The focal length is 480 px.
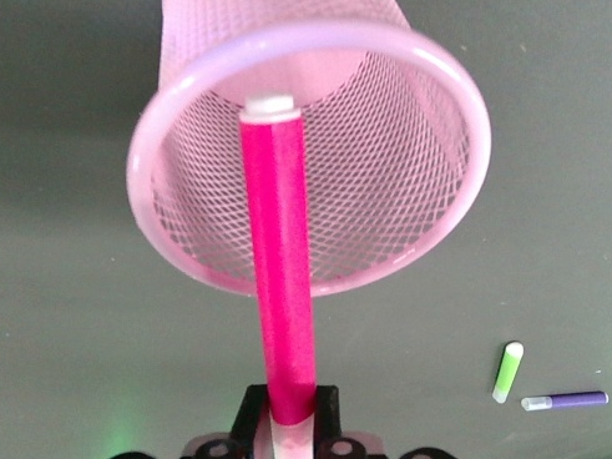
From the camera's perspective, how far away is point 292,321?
13.1cm

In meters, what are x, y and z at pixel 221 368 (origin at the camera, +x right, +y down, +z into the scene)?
(-0.068, 0.112, 0.386)

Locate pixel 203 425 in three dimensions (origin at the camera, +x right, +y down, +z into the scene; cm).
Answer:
(-10.1, 19.4, 47.1)

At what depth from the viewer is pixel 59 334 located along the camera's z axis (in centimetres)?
31.6

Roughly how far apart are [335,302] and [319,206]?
0.577 ft

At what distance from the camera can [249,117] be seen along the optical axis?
109 millimetres

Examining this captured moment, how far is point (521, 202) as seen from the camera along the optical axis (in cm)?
28.7

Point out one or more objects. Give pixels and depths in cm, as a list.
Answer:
- pink marker [279, 285]: 12.6 cm
- ribbed pink cup [420, 111]: 15.1 cm

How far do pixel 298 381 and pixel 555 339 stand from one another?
0.395 metres

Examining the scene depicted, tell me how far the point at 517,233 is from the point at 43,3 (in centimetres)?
28.0

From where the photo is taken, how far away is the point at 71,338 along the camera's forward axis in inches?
12.64

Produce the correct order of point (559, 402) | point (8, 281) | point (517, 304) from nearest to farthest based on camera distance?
point (8, 281)
point (517, 304)
point (559, 402)

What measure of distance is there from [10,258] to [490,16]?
259mm

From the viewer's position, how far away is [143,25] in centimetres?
18.0

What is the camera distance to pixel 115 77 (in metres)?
0.193

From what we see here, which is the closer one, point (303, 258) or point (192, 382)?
point (303, 258)

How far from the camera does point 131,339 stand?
33.4cm

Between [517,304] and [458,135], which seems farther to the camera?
[517,304]
